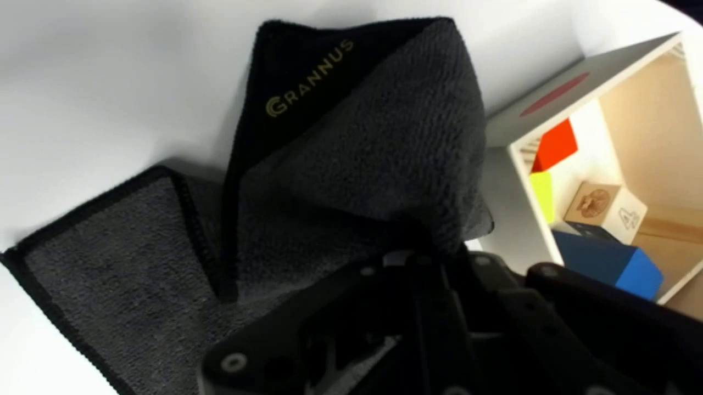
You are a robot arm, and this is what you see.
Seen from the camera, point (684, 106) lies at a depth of 236 mm.
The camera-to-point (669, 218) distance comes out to 274 mm.
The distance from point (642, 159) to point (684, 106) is 48 mm.
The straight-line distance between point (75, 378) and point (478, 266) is 194 mm.
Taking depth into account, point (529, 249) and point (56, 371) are 239 mm apart.
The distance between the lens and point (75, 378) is 191 mm.
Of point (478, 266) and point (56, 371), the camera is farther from point (56, 371).
